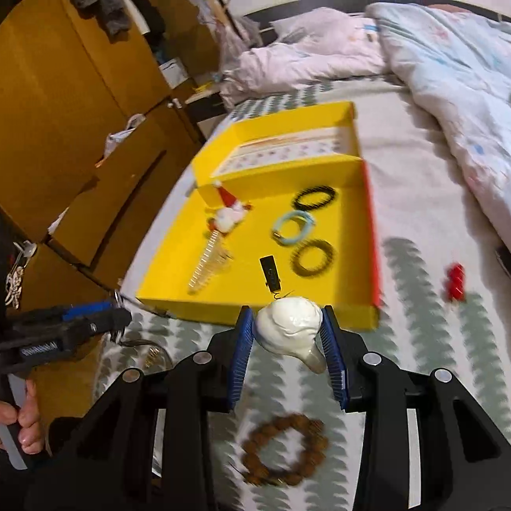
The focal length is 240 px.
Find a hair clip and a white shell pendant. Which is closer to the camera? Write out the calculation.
Hair clip: at (207, 261), depth ≈ 34.2 cm
White shell pendant: at (290, 328), depth ≈ 10.5 cm
Comparison: 10.5 < 34.2
Closer to the camera: white shell pendant
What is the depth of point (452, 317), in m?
0.22
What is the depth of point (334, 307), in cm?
21.8
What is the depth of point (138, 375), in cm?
6.4
